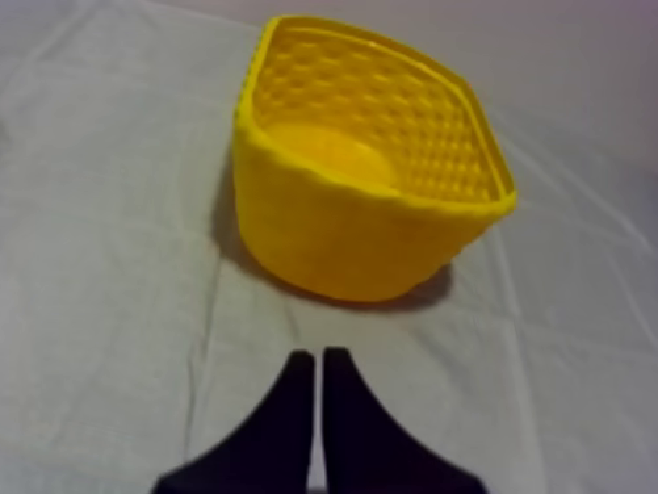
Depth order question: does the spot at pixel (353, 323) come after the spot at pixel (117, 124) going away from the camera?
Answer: no
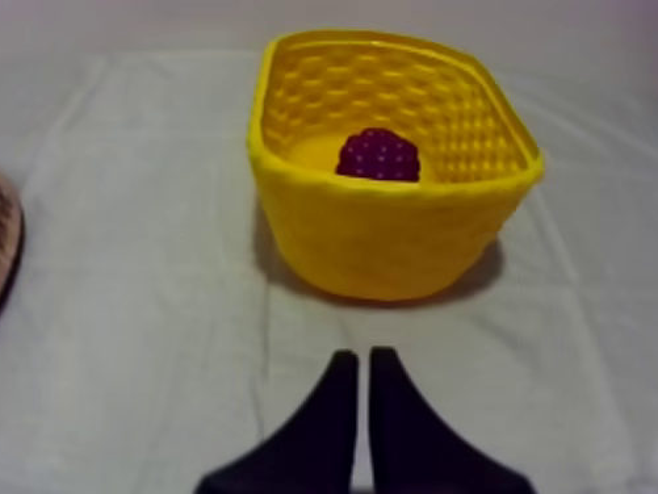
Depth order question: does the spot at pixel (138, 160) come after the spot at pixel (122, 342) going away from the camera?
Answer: yes
